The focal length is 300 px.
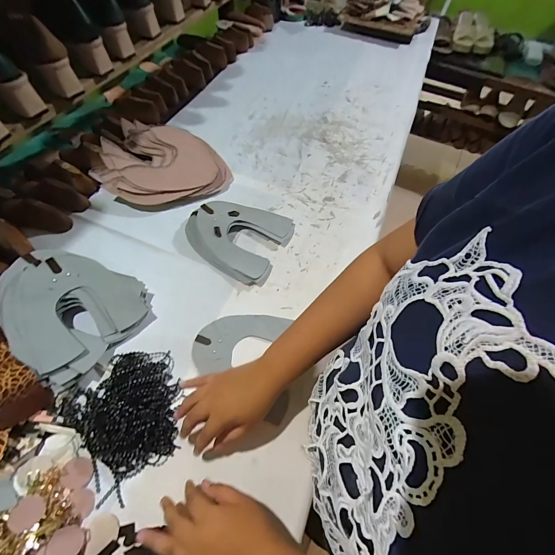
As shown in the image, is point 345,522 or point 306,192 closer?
point 345,522

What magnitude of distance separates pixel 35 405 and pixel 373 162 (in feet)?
2.530

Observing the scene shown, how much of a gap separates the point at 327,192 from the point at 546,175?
518 mm

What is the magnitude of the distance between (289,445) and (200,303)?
0.854 feet

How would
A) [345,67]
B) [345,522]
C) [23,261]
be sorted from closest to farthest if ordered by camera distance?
[345,522] < [23,261] < [345,67]

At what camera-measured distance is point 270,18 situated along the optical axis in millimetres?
1020

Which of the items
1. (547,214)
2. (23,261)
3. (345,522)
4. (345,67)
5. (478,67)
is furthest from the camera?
(478,67)

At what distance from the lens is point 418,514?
0.489 ft

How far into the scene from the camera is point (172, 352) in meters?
0.465

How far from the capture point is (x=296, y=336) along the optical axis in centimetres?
37.1

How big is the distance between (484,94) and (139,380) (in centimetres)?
183.1

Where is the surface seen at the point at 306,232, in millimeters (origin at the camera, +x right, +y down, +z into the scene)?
(57, -91, 602)

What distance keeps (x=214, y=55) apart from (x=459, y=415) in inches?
41.66

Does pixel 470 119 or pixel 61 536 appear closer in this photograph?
pixel 61 536

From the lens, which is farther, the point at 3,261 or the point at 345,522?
the point at 3,261

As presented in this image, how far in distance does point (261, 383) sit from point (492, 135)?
6.313ft

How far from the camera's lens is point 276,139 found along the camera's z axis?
0.741 meters

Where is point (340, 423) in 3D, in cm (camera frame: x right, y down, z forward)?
(5.3, 12.2, 25.1)

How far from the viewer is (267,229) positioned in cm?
58.4

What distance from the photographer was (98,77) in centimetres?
66.3

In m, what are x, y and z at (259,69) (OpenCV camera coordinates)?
(-0.060, -0.676, 0.972)

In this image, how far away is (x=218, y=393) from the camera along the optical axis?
14.13 inches

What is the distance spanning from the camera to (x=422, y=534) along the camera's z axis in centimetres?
14.4
